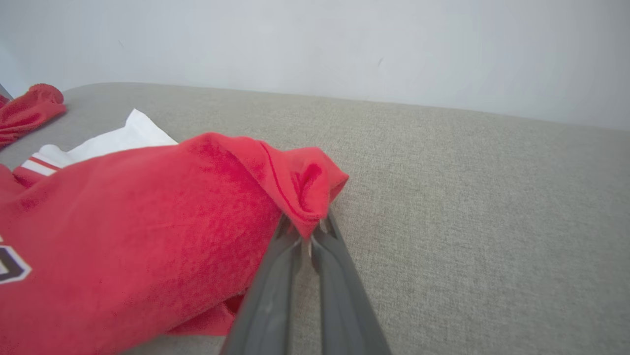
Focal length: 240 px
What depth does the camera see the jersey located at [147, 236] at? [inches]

3.8

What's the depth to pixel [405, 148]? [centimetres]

20.5

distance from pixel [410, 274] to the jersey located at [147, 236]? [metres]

0.128

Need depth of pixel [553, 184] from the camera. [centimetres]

16.6

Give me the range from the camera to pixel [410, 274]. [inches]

5.1

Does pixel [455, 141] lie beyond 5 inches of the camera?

Yes.

